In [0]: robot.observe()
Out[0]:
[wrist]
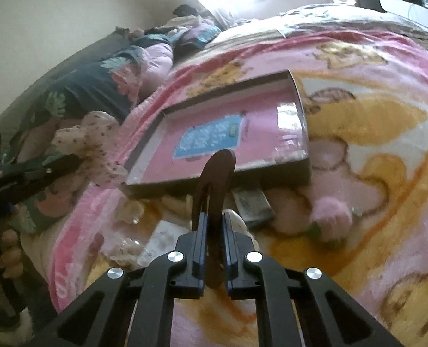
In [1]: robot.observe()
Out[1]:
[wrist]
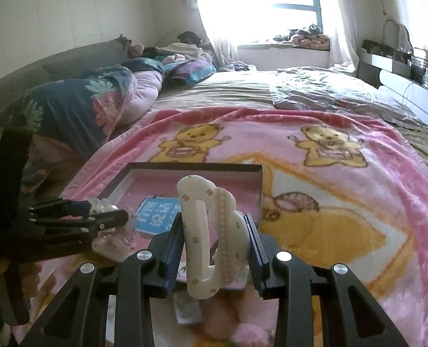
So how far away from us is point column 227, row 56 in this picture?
223.8 centimetres.
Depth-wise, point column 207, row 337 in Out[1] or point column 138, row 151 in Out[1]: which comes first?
Point column 207, row 337 in Out[1].
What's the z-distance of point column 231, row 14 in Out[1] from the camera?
200.3 centimetres.
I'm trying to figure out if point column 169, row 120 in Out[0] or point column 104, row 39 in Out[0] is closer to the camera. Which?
Point column 169, row 120 in Out[0].
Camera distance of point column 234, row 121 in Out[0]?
31.6 centimetres.
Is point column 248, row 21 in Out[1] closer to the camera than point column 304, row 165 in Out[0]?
No.
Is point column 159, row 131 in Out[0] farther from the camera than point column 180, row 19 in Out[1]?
No.
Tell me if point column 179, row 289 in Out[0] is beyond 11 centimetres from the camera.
No.
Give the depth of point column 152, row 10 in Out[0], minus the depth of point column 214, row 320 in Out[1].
175.7 centimetres.
